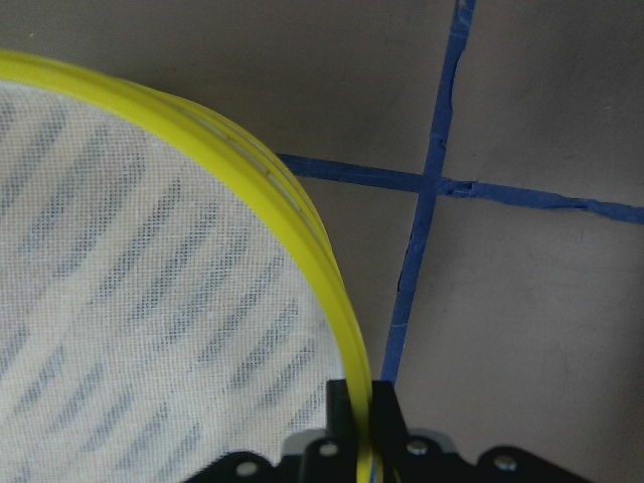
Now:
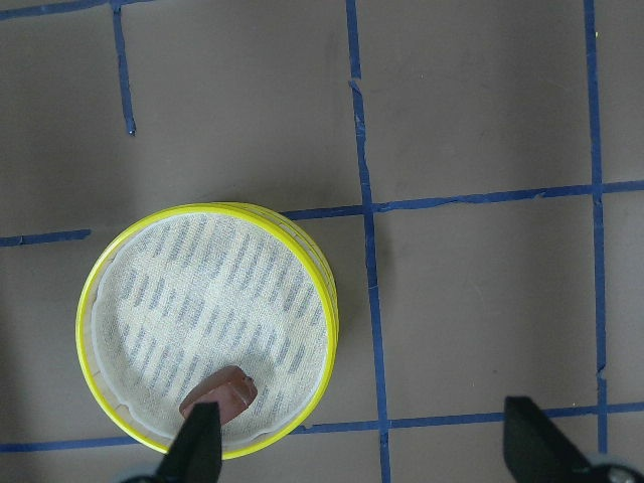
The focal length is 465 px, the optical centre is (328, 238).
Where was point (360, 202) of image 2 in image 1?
[420, 170]
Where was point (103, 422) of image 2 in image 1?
out of view
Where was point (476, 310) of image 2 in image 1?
[552, 393]
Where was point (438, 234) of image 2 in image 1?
[535, 260]
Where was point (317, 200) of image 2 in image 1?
[340, 145]
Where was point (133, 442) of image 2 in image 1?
out of view
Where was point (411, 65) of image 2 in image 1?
out of view
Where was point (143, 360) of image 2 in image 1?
out of view
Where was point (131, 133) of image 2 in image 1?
out of view
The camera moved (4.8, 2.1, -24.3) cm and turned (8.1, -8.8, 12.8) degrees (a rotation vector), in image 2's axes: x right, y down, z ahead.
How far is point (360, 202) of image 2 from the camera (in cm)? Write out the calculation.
In image 1: (420, 170)
Lens distortion: small
Corrected for the turn = (420, 170) rotated by (-8.1, 8.8, -12.8) degrees = (484, 207)
Parallax in x = 484 - 360 = 124 px
Pixels from centre = 484 - 328 = 156 px
Depth = (focal length * move right - pixels from centre * move ahead) / parallax = (465 * 4.8 - 156 * (-24.3)) / 124 = (2232 - (-3790.8)) / 124 = 6022.8 / 124 = 48.6 cm
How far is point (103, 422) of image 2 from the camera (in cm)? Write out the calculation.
In image 1: out of view, so can't triangulate
Depth by eye: about 52.7 cm
